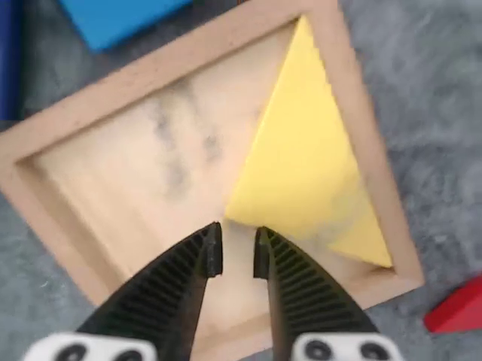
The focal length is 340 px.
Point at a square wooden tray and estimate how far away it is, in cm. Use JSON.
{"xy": [117, 171], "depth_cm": 12.4}
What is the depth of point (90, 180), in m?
0.125
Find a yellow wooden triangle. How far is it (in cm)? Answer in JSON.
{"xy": [300, 187], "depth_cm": 12.6}
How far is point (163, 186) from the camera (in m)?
0.126
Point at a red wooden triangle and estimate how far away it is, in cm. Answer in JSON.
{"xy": [459, 313], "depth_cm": 14.4}
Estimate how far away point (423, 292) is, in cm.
14.7
